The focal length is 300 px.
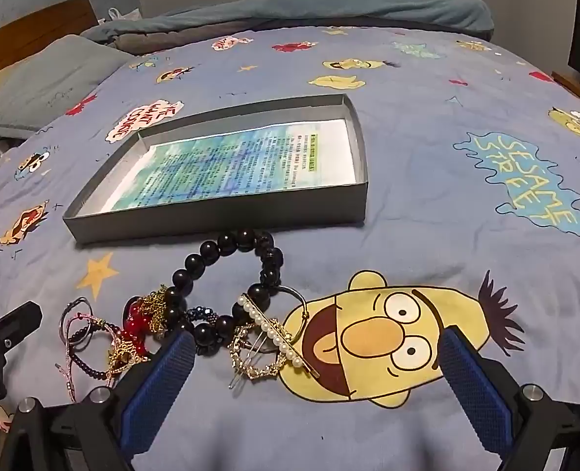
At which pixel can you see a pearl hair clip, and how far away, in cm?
[273,334], 16.8 cm

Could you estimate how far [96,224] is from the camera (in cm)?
24.0

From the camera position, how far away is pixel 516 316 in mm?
155

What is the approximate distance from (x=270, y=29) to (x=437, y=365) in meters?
1.278

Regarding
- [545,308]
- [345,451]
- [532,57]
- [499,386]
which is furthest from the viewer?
[532,57]

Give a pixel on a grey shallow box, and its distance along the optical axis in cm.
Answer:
(219, 223), 23.0 cm

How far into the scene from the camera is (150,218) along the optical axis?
0.230 meters

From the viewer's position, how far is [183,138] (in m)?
0.378

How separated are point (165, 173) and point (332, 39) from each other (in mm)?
718

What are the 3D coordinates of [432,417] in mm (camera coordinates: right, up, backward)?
(77, -101, -131)

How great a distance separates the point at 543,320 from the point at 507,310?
0.118 ft

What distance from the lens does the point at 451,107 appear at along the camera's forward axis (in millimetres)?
360

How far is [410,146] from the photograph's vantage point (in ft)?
0.960

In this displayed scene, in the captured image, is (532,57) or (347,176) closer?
(347,176)

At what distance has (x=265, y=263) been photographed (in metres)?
0.204

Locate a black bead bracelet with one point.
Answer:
(229, 246)

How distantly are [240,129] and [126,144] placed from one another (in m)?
0.162

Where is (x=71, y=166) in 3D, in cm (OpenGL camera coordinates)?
(-38.7, 12.4, -41.9)

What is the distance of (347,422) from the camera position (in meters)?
0.141

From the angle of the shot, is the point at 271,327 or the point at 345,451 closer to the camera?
the point at 345,451
